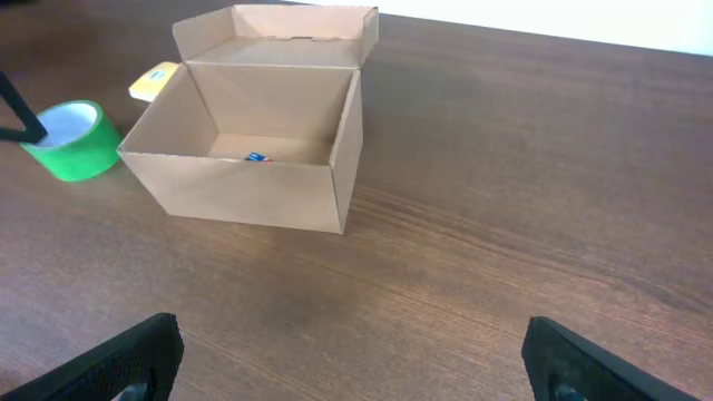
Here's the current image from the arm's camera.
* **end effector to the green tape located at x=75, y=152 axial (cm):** 31.4
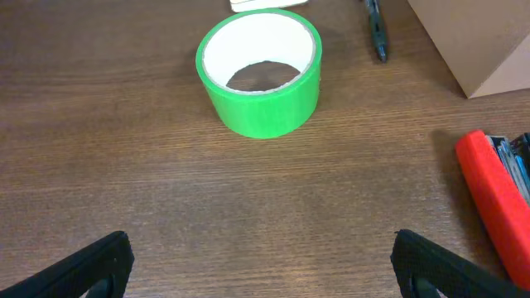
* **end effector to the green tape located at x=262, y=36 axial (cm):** 17.1
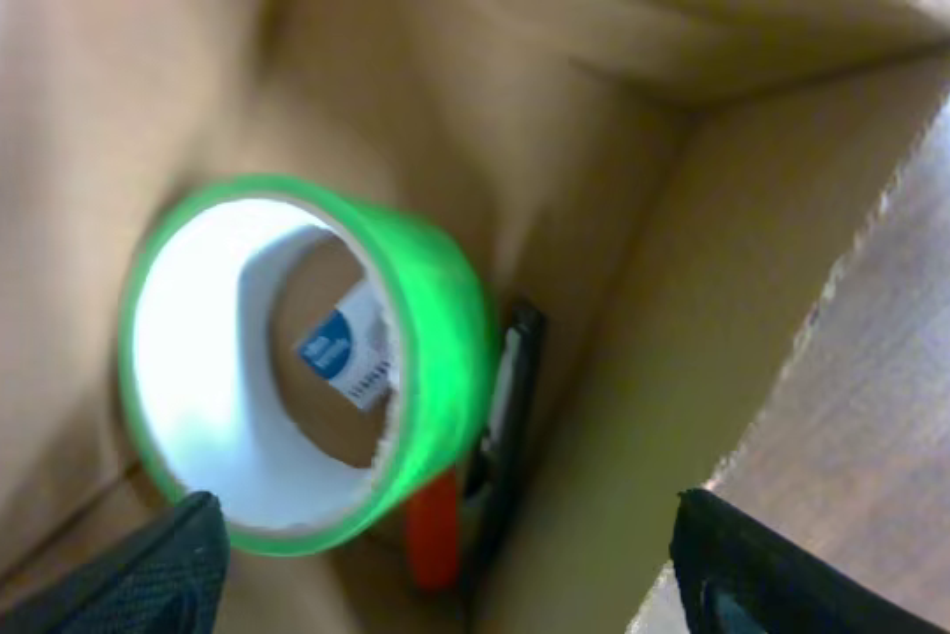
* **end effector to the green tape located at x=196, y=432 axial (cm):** 5.6
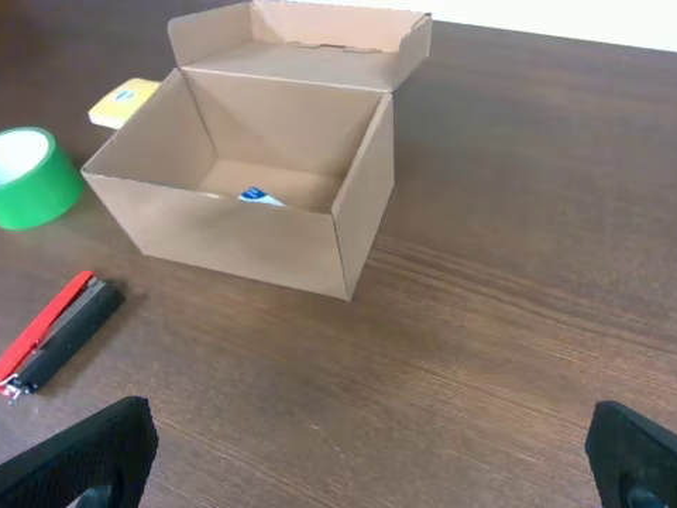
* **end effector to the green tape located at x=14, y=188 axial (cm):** 31.1
